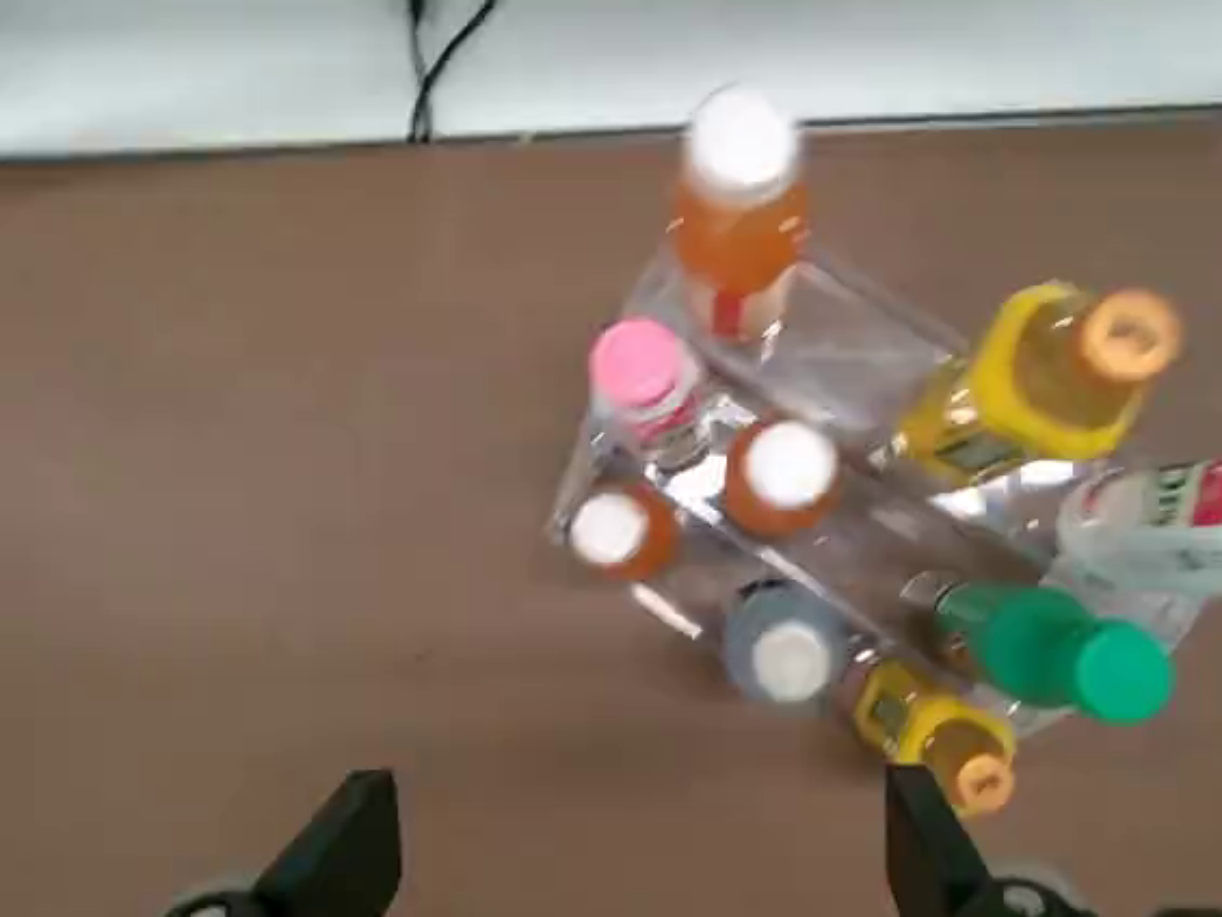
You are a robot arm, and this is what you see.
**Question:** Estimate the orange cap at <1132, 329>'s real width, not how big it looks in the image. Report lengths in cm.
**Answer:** 3

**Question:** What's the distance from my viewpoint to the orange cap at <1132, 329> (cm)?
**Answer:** 27

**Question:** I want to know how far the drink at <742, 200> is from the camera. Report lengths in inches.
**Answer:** 12

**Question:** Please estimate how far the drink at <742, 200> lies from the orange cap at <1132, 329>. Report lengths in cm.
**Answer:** 14

